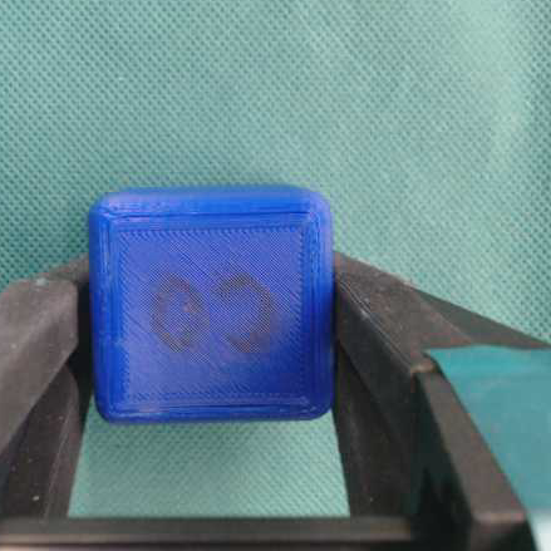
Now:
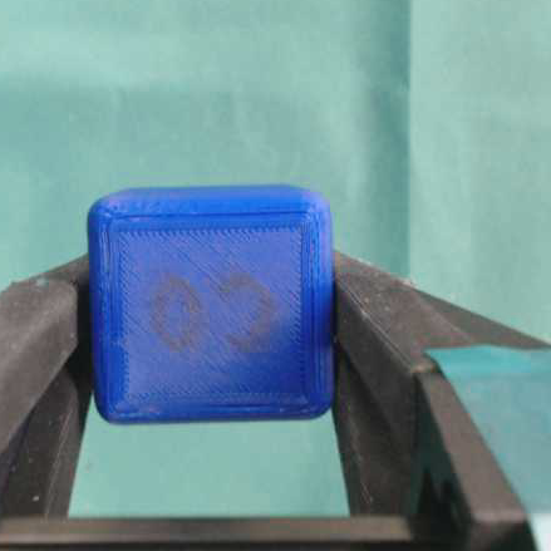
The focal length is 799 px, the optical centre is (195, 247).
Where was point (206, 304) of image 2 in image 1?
moved
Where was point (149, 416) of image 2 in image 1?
moved
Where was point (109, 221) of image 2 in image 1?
moved
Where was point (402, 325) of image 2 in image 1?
on the gripper
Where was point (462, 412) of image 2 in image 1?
on the gripper
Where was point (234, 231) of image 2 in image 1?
moved
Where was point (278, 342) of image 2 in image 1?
moved
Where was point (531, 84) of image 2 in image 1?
out of view
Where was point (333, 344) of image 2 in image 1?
on the gripper
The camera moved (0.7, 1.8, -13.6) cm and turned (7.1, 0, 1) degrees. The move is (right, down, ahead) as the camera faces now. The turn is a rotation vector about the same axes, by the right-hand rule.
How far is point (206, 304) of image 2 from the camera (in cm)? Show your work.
Same point in image 1: it moved, so can't triangulate
Depth by eye ≈ 13.2 cm
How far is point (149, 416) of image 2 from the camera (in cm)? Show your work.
Same point in image 1: it moved, so can't triangulate
Depth by eye ≈ 13.3 cm
